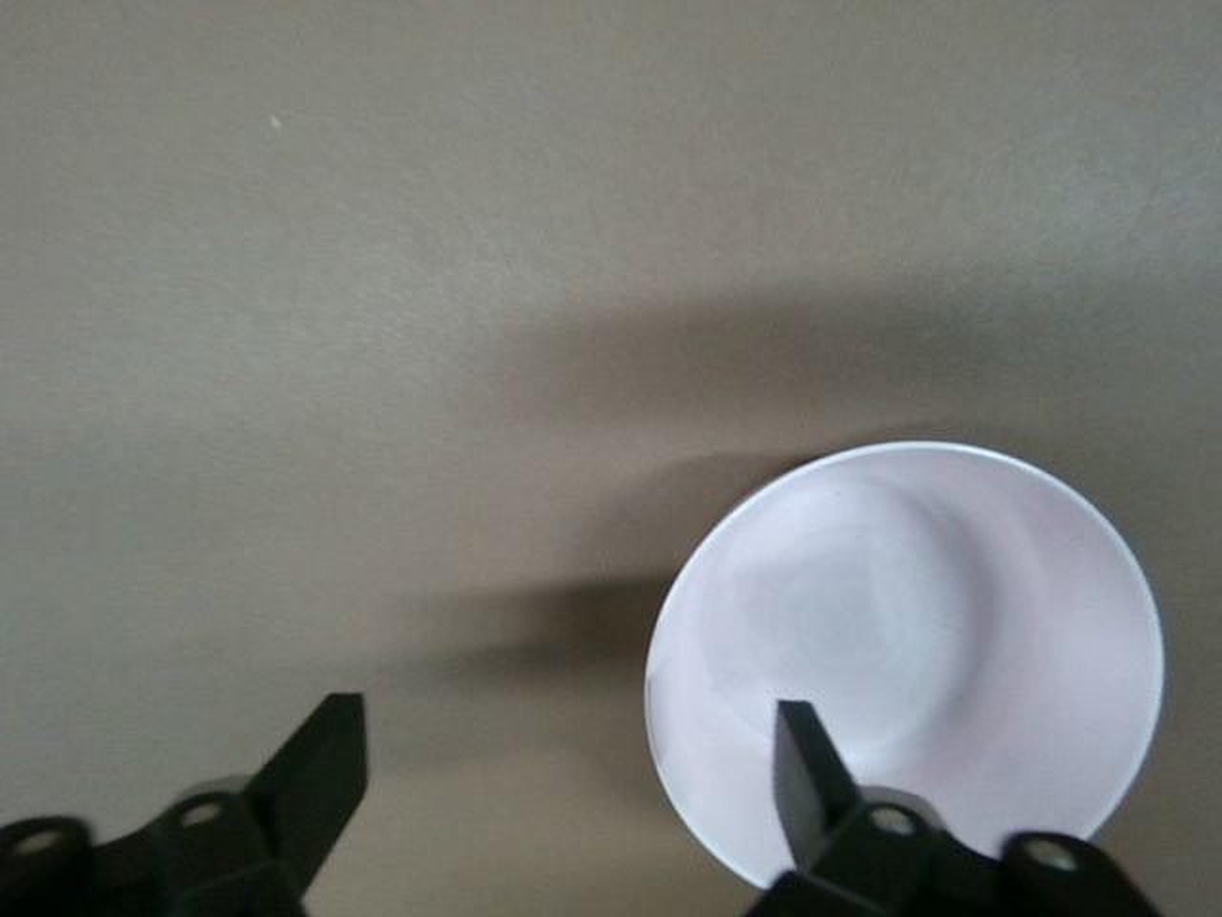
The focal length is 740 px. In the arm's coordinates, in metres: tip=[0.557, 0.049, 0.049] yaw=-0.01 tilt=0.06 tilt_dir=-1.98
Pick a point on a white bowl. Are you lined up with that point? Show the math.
White bowl: at (927, 591)
Spot straight below the gripper: (586, 652)
Gap right in the image ≈ 0.097 m
Gap up in the image ≈ 0.019 m
Image right, in the arm's axes = (cos(yaw), sin(yaw)) = (cos(-0.01), sin(-0.01)) = (1.000, -0.010)
Image up, in the arm's axes = (-sin(yaw), cos(yaw)) = (0.010, 1.000)
Move = gap right · image right + gap up · image up = 0.097 · (1.000, -0.010) + 0.019 · (0.010, 1.000) = (0.097, 0.018) m
New position = tip + move = (0.557, 0.049) + (0.097, 0.018) = (0.654, 0.067) m
Distance to move = √(0.097² + 0.018²) = 0.099 m
Lined up (within 0.02 m)? 0.099 ≥ 0.02, so no
